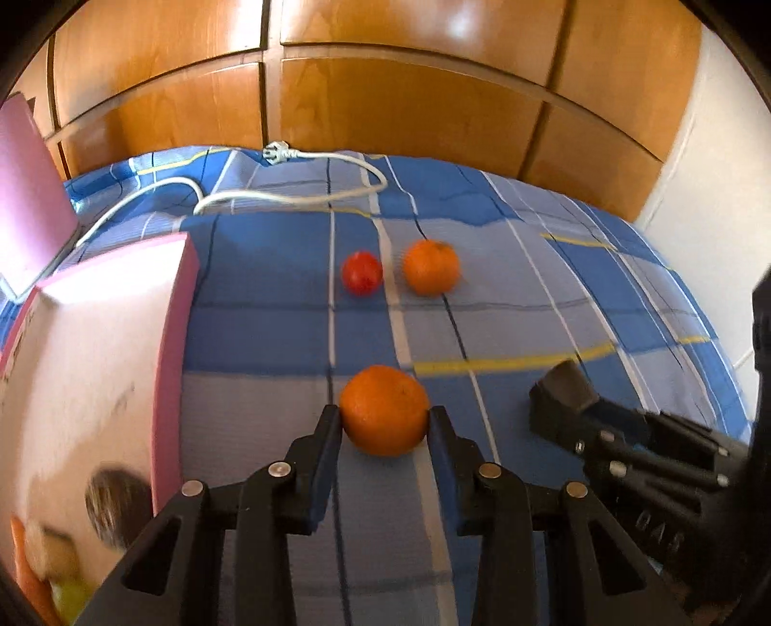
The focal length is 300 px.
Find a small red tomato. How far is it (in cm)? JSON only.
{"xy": [362, 272], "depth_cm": 17.2}
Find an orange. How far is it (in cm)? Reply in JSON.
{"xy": [383, 410], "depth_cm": 10.4}
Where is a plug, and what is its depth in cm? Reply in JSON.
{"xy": [277, 152], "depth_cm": 30.1}
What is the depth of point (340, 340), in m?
0.16
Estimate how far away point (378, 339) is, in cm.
16.7
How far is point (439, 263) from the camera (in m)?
0.18
